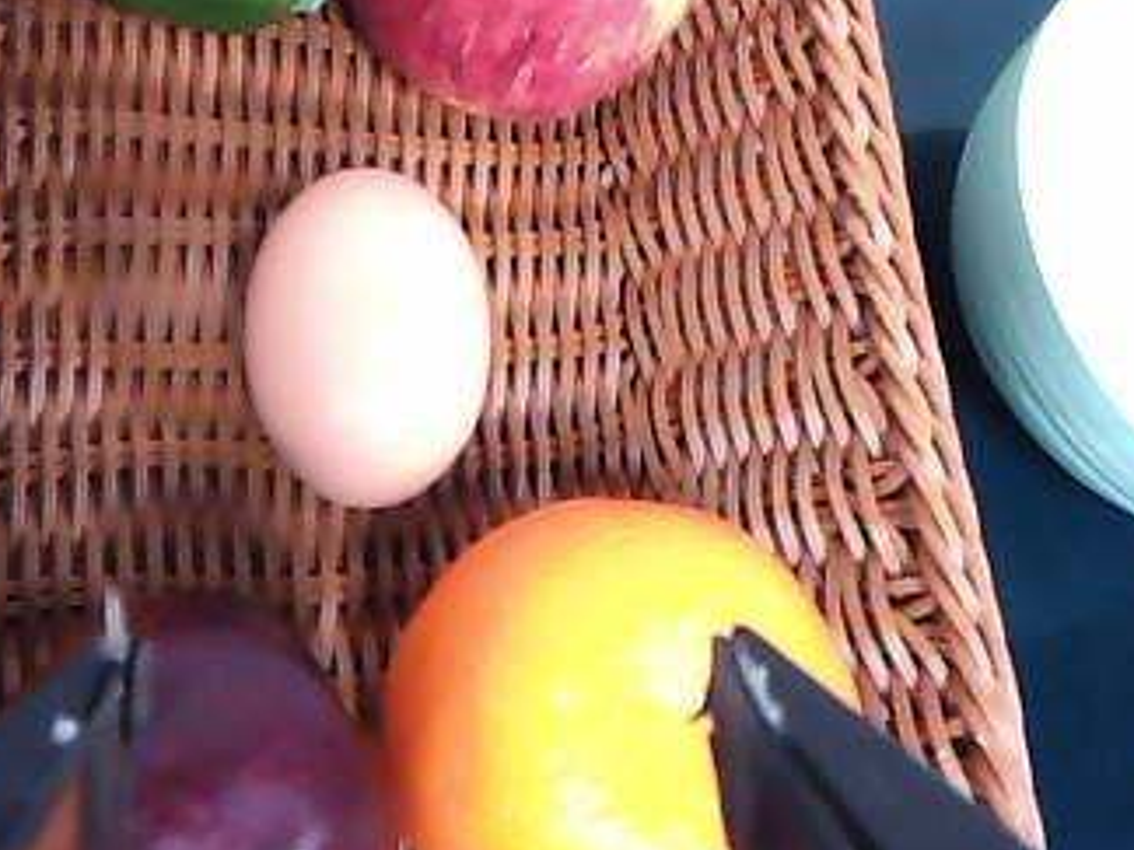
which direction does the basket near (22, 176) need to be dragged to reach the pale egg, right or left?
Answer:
Right
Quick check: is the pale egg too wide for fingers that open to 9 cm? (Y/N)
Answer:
N
